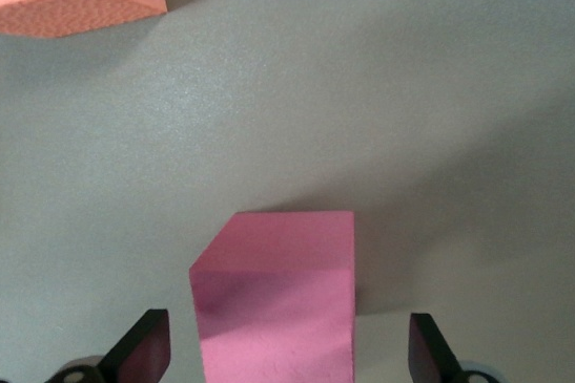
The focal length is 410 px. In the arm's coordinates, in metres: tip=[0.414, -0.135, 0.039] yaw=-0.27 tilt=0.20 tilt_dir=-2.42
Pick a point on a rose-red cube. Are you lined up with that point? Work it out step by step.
Rose-red cube: at (278, 327)
Where the gripper would land: (289, 333)
Gap right in the image ≈ -0.002 m
Gap up in the image ≈ 0.010 m
Image right, in the arm's axes = (cos(yaw), sin(yaw)) = (cos(-0.27), sin(-0.27)) = (0.964, -0.267)
Image up, in the arm's axes = (-sin(yaw), cos(yaw)) = (0.267, 0.964)
Move = gap right * image right + gap up * image up = -0.002 * (0.964, -0.267) + 0.010 * (0.267, 0.964) = (0.001, 0.010) m
Target = tip + move = (0.414, -0.135) + (0.001, 0.010) = (0.415, -0.125) m
Length of the move = sqrt(0.001^2 + 0.010^2) = 0.010 m
Lined up (within 0.02 m)? 0.010 < 0.02, so yes
